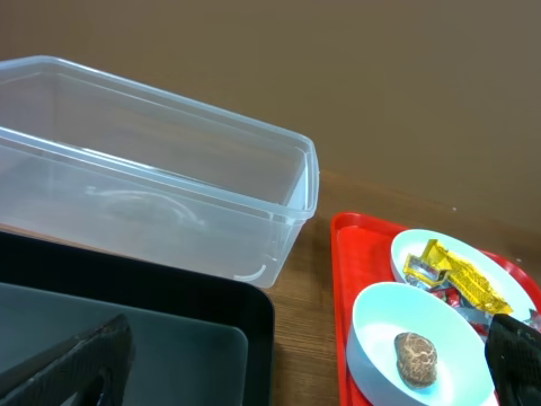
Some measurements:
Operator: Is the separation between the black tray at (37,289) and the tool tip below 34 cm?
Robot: yes
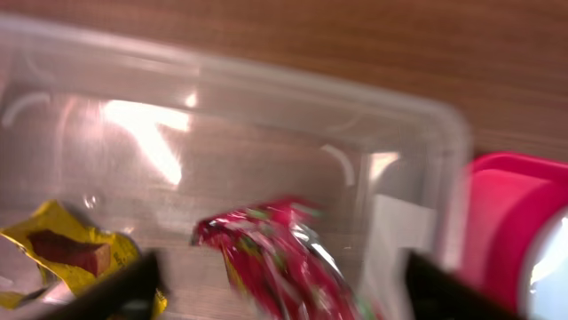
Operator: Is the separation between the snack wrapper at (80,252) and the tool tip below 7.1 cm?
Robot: no
